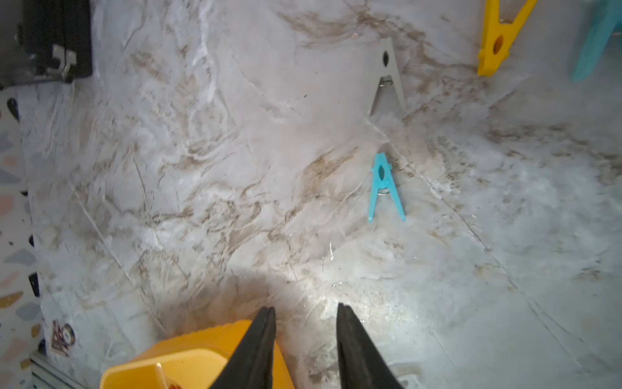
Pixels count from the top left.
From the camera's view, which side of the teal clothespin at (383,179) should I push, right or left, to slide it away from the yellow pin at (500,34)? right
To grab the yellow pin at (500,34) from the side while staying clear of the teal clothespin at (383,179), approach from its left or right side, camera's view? right
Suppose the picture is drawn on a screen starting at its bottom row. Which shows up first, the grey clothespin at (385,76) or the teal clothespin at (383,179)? the teal clothespin
